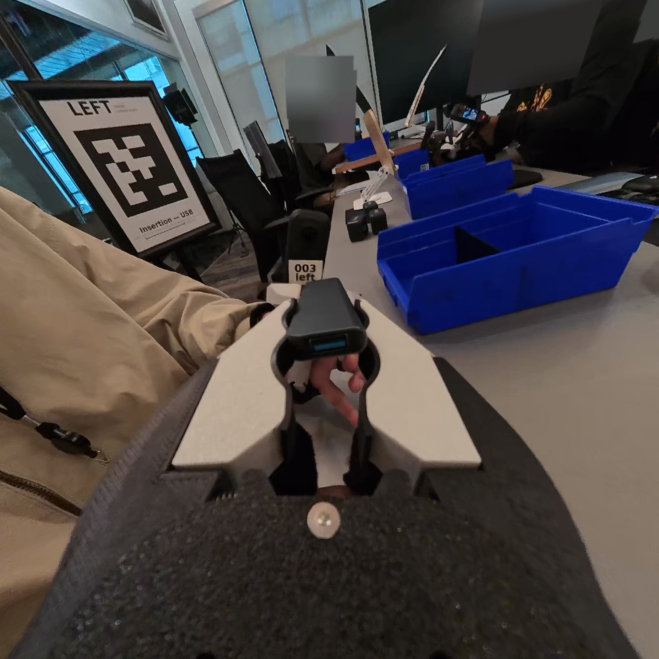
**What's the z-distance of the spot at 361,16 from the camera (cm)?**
371.9 cm

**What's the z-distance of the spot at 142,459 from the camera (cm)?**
6.3 cm

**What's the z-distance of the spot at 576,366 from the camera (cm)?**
29.6 cm

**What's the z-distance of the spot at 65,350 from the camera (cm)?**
28.9 cm

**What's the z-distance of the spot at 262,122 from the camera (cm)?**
448.1 cm

